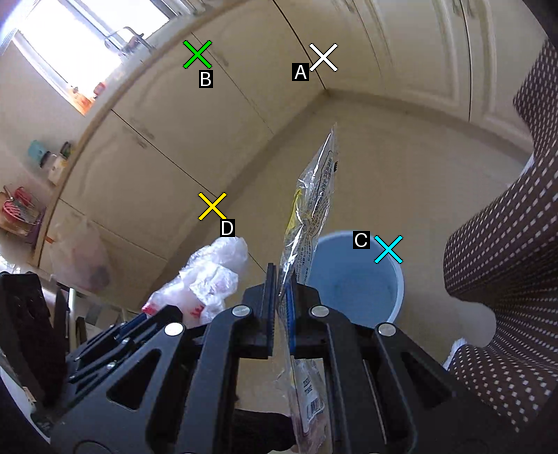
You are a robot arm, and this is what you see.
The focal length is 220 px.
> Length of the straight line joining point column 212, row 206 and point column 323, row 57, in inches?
Roughly 37.2 inches
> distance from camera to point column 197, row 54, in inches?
Roughly 24.7 inches
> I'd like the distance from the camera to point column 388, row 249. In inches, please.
Roughly 14.2 inches
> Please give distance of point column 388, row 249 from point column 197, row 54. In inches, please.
Roughly 36.1 inches
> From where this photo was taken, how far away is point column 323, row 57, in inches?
Roughly 33.6 inches
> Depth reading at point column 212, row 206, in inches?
Roughly 40.5 inches
